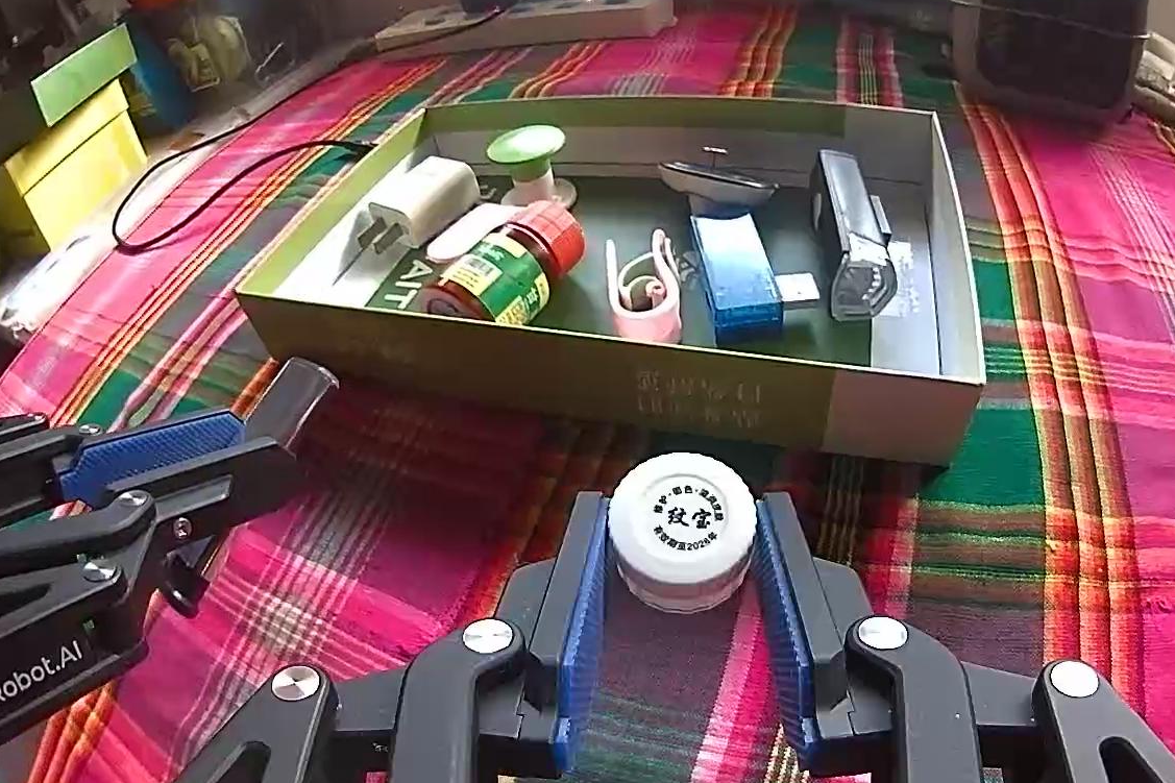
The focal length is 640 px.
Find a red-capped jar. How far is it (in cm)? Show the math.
Location: (509, 275)
Edges: (479, 242), (537, 314)
Size in the image = sqrt((537 - 479)**2 + (314 - 242)**2) = 92 px
Real size ~ 3.0 cm
Depth = focal length * real size / size in the image = 640 * 3.0 / 92 = 20.9 cm
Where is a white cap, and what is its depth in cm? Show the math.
Location: (682, 515)
Edges: (682, 453), (682, 611)
Size in the image = 611 - 453 = 158 px
Real size ~ 3.0 cm
Depth = focal length * real size / size in the image = 640 * 3.0 / 158 = 12.2 cm
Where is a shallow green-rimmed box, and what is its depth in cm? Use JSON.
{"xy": [897, 383], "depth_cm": 14.6}
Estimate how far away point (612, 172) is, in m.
0.283
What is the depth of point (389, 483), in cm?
17.7
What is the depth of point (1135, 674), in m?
0.114
